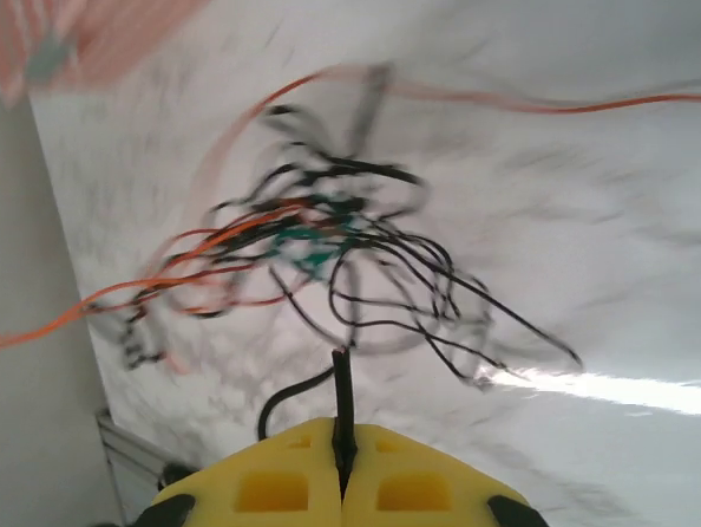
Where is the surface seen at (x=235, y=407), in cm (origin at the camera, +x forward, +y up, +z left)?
(39.4, -12.2, 9.8)

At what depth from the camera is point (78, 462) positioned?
643mm

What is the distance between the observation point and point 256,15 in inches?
10.94

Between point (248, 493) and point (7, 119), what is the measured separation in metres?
0.711

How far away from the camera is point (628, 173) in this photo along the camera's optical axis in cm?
17.2

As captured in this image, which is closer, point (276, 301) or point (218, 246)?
point (276, 301)

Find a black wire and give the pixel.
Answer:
(341, 388)

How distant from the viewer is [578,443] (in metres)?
0.206

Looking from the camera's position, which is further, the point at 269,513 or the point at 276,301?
the point at 276,301

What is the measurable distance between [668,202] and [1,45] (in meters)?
0.470

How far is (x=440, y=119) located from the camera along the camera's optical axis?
0.707ft

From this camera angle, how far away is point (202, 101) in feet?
1.087

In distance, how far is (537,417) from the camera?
21.6cm

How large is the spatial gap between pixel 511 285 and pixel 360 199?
0.305 feet

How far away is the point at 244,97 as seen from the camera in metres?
0.301

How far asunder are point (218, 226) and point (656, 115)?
28.0cm

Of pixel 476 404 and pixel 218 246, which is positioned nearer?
pixel 476 404

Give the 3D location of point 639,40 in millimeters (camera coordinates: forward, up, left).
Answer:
(162, 77, -99)
